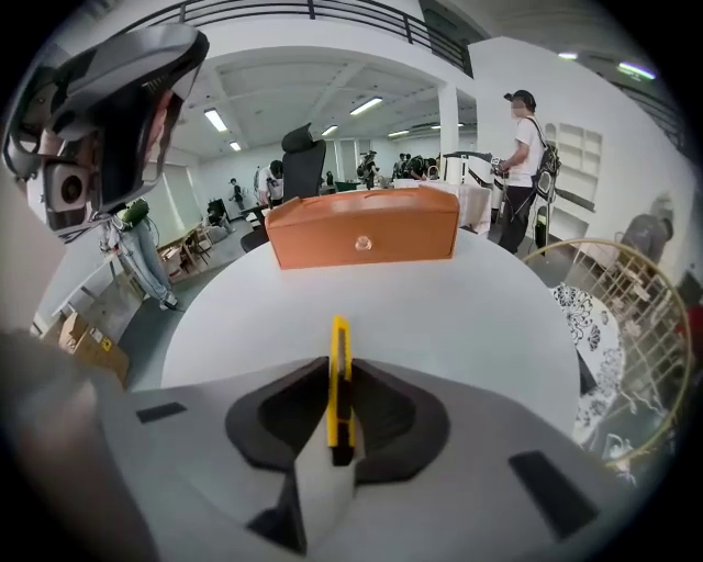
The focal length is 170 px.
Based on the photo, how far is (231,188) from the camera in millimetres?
4148

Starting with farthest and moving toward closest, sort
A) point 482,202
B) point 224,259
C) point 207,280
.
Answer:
point 224,259 > point 207,280 > point 482,202

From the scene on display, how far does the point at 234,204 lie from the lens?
4.424 meters

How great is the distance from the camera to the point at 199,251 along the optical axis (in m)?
2.908

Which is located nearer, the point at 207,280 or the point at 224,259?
the point at 207,280

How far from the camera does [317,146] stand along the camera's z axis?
2.831 feet

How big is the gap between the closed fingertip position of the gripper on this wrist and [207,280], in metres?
2.929

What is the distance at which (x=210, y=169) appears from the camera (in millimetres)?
3555

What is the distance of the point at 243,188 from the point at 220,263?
3326 mm

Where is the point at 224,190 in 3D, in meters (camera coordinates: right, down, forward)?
(-3.787, -2.814, 4.095)

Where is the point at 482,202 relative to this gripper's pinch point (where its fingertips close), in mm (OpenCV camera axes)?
(1150, -711, 980)

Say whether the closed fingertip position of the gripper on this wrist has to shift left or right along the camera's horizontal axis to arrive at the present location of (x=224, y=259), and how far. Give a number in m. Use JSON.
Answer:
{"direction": "left", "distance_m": 2.214}

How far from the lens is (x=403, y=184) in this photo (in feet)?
8.256

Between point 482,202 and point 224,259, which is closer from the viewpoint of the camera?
point 482,202

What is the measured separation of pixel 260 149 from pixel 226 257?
3773 millimetres

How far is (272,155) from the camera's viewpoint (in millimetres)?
4152

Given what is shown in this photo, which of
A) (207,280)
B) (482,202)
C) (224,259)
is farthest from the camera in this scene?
(224,259)

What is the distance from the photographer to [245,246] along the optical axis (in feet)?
3.312

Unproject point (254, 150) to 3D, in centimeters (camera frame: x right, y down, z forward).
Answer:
(-278.7, -393.3, 386.8)

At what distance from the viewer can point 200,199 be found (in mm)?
3886

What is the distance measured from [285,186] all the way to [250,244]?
544 mm

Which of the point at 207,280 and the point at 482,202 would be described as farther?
the point at 207,280

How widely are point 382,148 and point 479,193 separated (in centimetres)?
543.3

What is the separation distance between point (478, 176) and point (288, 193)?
2.239 meters

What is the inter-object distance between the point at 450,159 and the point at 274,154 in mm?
5242

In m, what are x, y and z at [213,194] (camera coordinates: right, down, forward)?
(-4.143, -2.687, 4.009)
